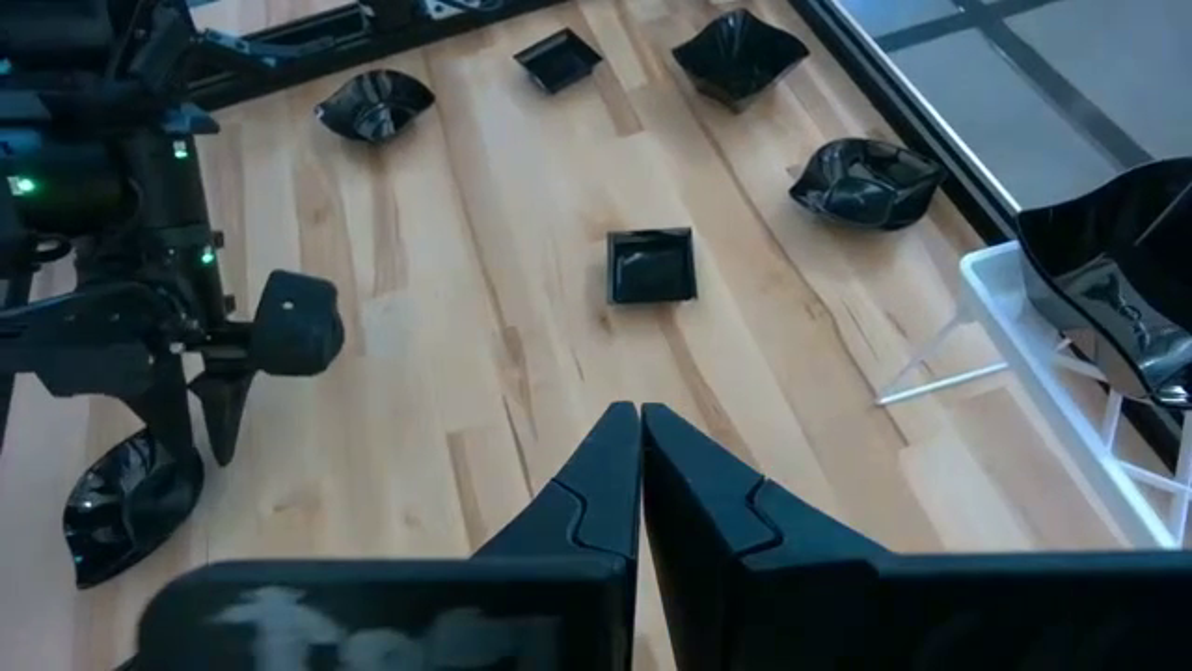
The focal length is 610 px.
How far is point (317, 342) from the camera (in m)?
0.351
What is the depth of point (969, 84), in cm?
163.1
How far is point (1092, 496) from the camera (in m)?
0.350
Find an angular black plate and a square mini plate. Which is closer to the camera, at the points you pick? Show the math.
Angular black plate: at (555, 58), depth ≈ 55.6 cm
Square mini plate: at (652, 254), depth ≈ 44.7 cm
Comparison: 44.7 < 55.6
Closer: square mini plate
